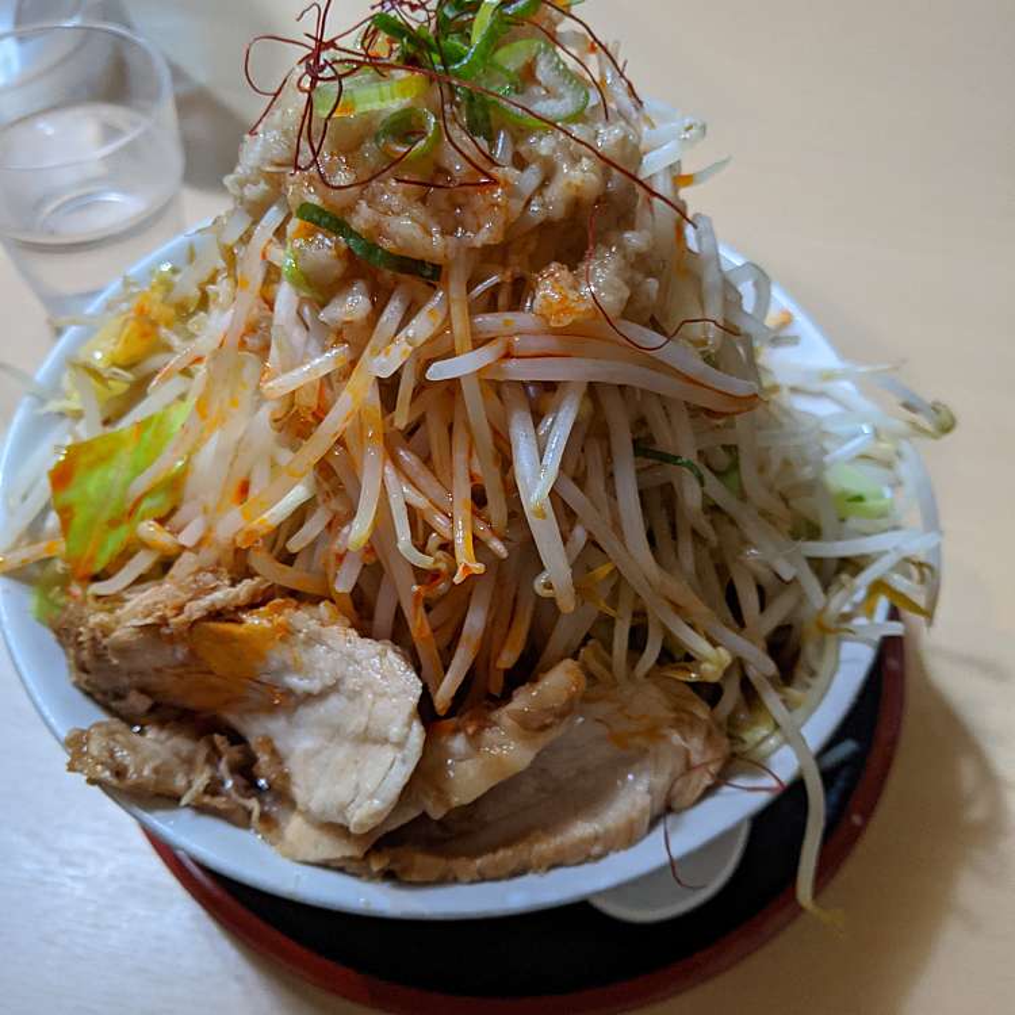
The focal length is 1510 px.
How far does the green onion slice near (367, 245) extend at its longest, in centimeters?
3.2cm.
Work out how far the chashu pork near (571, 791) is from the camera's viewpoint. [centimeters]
33.2cm.
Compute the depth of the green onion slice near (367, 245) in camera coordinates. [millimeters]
303mm.
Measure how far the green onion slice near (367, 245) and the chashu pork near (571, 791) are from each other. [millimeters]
126mm.
